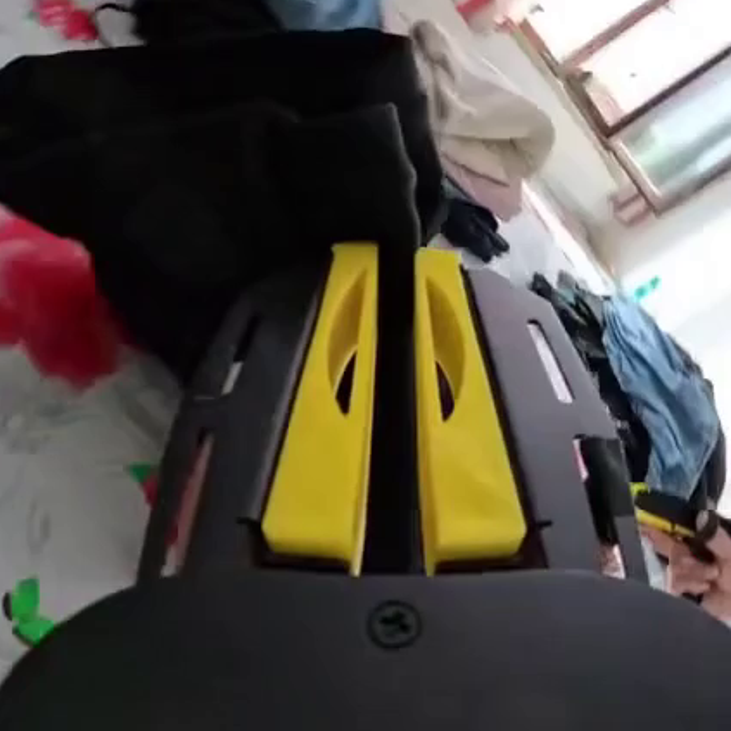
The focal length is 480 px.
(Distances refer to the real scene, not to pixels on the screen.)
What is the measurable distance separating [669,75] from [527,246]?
1587mm

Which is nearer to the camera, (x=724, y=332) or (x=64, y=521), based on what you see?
(x=64, y=521)

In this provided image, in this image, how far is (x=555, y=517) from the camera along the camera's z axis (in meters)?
0.07

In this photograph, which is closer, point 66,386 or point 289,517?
point 289,517

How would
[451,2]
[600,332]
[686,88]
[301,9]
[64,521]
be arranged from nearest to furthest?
1. [64,521]
2. [301,9]
3. [600,332]
4. [451,2]
5. [686,88]

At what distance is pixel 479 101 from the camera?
0.59 meters

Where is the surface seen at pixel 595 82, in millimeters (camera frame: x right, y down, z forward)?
(1085, -1286, 1839)

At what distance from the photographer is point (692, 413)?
91.2 centimetres

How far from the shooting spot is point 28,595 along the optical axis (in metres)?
0.20

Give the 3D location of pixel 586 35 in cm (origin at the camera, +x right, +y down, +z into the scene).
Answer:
(98.2, -141.5, 165.4)

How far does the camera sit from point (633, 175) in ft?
6.68

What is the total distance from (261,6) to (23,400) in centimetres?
41.3

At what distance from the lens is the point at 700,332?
1.94m

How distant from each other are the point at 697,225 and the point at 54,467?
268.1 cm

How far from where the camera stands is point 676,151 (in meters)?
2.02

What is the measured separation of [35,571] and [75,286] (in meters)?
0.17

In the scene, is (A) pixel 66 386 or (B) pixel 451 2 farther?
(B) pixel 451 2

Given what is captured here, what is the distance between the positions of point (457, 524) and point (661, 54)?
8.402ft

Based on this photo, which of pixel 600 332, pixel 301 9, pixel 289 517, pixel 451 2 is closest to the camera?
pixel 289 517

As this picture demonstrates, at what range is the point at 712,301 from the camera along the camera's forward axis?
1.92m

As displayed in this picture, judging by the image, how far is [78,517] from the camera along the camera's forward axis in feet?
0.76

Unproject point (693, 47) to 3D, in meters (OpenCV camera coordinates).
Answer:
(1.584, -1.436, 1.630)

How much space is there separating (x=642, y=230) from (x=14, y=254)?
272.7 cm
